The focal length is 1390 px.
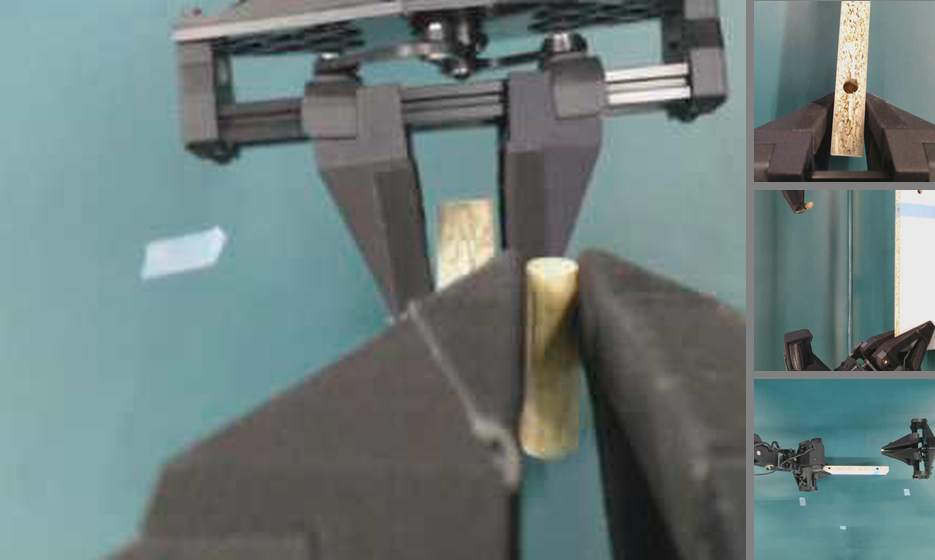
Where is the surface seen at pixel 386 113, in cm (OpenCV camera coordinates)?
(0.4, -4.5, 37.5)

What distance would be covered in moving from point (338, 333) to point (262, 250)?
5.6 cm

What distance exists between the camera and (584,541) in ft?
1.18

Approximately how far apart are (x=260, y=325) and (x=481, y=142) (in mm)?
118

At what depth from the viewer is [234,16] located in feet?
1.24

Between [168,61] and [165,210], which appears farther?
[168,61]

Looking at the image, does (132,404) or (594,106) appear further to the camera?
(132,404)

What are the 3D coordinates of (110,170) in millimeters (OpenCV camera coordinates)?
(-100, -42, 538)

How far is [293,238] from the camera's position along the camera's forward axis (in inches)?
19.12

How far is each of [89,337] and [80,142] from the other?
4.87 inches

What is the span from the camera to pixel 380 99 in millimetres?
375

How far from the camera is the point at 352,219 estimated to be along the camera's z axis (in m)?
0.38

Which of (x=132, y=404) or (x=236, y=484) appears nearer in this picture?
(x=236, y=484)

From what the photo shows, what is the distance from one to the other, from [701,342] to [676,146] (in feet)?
1.29

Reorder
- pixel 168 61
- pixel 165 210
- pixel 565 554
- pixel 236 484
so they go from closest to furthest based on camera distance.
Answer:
pixel 236 484 < pixel 565 554 < pixel 165 210 < pixel 168 61

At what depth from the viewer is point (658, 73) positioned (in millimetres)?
383

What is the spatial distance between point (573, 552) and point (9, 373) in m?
0.20

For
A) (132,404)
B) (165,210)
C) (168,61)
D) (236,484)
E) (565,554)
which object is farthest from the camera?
(168,61)

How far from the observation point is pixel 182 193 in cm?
51.9

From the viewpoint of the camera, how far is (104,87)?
590mm

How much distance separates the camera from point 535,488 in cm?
37.8

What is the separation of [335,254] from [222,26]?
0.383 feet

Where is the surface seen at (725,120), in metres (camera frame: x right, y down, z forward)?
(0.128, -0.058, 0.498)
